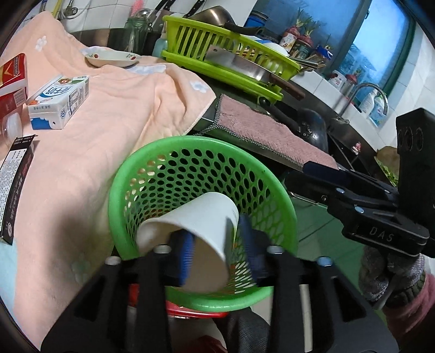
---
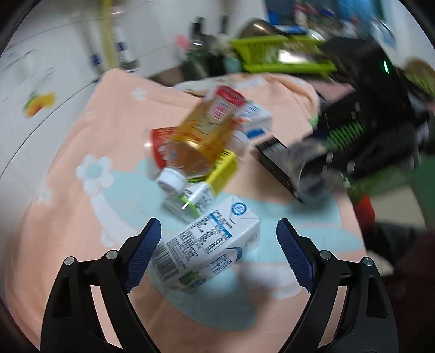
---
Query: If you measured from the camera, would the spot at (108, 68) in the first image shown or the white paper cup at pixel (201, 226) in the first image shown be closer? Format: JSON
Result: {"result": "white paper cup at pixel (201, 226) in the first image shown"}
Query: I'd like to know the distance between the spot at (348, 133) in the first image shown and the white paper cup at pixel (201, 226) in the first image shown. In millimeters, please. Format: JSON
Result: {"result_mm": 1057}
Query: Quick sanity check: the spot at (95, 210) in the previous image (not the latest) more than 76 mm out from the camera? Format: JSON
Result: {"result": true}
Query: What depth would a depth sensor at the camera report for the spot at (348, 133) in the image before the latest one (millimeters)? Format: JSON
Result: {"result_mm": 754}
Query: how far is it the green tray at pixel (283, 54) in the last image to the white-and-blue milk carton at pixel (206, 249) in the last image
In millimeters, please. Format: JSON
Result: {"result_mm": 644}
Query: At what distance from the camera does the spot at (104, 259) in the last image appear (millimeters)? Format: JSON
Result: {"result_mm": 63}
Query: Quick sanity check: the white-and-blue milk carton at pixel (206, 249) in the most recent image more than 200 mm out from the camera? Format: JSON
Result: {"result": false}
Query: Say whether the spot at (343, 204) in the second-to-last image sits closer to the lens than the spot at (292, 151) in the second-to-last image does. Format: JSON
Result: {"result": true}
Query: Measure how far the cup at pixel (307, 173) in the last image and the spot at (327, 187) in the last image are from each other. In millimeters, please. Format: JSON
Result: {"result_mm": 77}
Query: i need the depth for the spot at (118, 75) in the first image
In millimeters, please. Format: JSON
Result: {"result_mm": 273}
